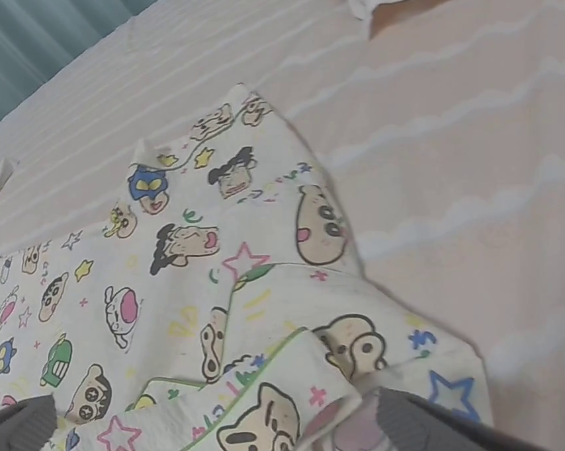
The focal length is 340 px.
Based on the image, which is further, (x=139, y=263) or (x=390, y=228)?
(x=139, y=263)

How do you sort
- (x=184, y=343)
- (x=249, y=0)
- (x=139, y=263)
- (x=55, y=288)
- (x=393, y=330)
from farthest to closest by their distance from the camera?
(x=249, y=0)
(x=55, y=288)
(x=139, y=263)
(x=184, y=343)
(x=393, y=330)

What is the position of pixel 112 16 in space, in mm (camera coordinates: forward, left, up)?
(1204, 683, 910)

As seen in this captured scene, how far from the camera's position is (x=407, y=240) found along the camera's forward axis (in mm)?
188

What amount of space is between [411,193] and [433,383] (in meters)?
0.110

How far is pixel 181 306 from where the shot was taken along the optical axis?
209mm

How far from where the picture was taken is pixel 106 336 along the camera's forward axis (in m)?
0.224

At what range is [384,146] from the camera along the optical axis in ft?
0.761

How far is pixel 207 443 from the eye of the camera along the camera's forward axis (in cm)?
15.0

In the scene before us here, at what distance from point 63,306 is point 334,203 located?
0.824ft

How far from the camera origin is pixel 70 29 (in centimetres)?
118.9

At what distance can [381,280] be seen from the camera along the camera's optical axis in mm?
181

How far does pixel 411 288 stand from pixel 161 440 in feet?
0.507

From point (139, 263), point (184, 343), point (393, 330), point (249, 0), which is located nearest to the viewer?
point (393, 330)

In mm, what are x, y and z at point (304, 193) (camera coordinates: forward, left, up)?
(204, -13, 19)

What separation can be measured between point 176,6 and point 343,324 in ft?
2.995

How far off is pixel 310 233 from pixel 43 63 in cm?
172.5

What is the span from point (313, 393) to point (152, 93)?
468mm

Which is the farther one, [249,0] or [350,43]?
[249,0]

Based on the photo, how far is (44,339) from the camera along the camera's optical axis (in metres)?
0.250

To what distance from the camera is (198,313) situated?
0.657 feet

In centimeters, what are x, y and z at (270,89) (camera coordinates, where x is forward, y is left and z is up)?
(32.8, 0.8, 13.4)

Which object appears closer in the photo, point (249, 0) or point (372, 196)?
point (372, 196)
